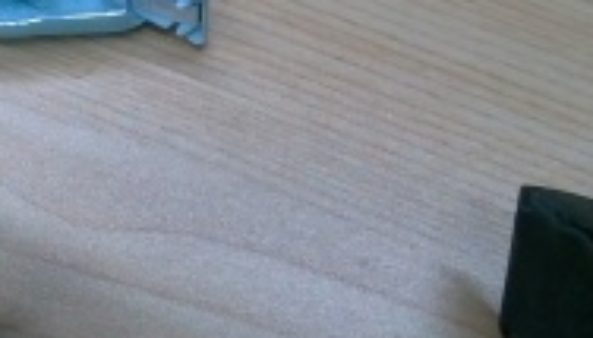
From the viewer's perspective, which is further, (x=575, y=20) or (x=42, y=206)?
(x=575, y=20)

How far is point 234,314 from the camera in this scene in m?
0.106

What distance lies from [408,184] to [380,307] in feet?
0.076

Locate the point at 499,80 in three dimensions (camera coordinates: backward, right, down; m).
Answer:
(-0.136, 0.037, -0.016)

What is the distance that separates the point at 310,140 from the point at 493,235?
0.111 ft

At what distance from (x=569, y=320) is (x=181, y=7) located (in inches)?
3.08

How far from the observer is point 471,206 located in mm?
122

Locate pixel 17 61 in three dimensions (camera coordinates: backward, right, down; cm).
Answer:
(-12.2, -5.2, -2.0)

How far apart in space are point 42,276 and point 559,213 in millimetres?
73

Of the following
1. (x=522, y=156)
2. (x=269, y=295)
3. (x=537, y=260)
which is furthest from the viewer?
(x=522, y=156)

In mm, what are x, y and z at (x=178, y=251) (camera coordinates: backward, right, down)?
(-109, -19, 13)

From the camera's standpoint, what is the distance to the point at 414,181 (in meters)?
0.122

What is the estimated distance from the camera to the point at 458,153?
0.127 m

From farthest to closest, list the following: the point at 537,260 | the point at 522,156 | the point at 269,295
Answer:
the point at 522,156
the point at 269,295
the point at 537,260

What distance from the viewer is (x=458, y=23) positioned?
142 millimetres

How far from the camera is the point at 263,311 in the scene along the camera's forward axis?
107mm

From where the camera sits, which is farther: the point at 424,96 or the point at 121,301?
the point at 424,96

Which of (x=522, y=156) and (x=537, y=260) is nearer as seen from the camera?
(x=537, y=260)

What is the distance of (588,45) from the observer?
0.472 ft

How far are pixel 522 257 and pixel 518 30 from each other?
0.222 ft

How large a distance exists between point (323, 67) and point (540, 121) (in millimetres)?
40

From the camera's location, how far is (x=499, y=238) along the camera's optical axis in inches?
4.72

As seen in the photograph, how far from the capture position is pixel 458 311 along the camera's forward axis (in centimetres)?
11.2
